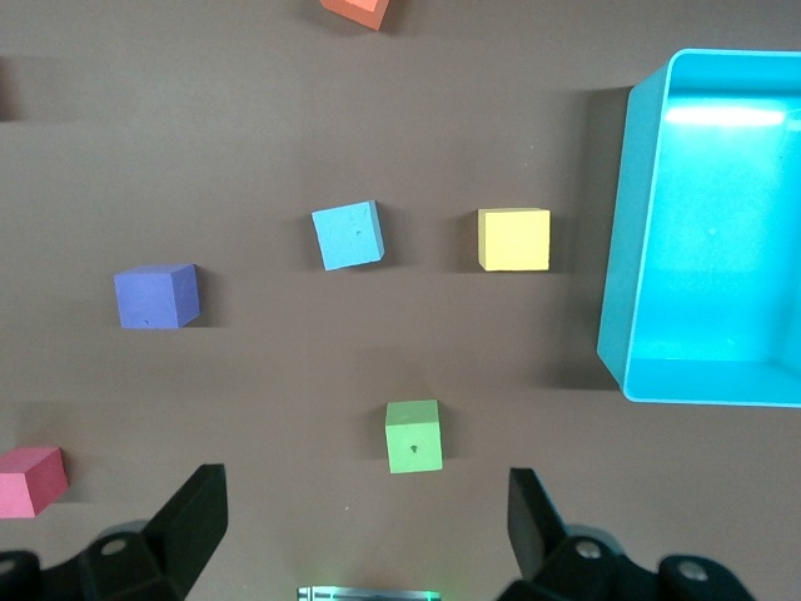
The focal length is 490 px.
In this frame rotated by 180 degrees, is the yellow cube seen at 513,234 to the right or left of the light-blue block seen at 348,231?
left
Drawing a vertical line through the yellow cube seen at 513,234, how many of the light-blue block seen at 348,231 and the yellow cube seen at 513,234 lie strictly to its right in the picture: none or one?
none
